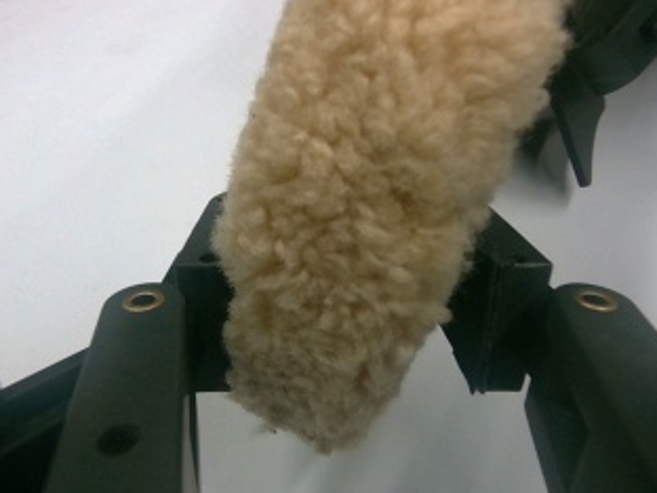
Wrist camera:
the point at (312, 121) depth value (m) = 0.07
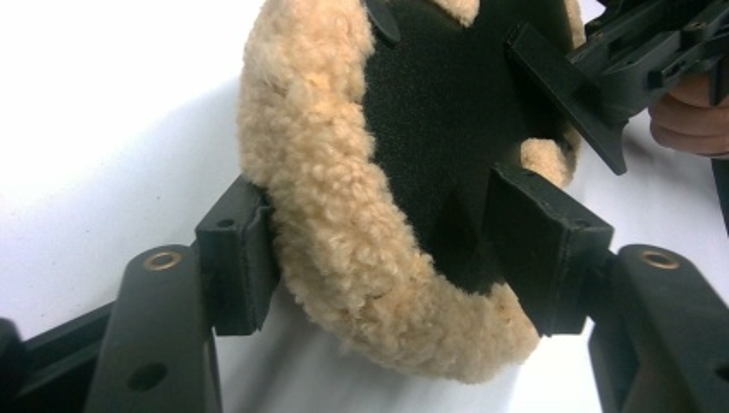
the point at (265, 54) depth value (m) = 0.09
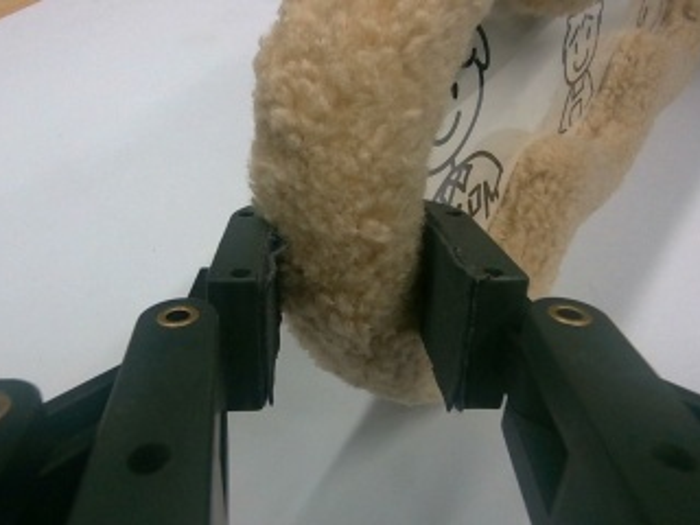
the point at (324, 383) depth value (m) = 0.15
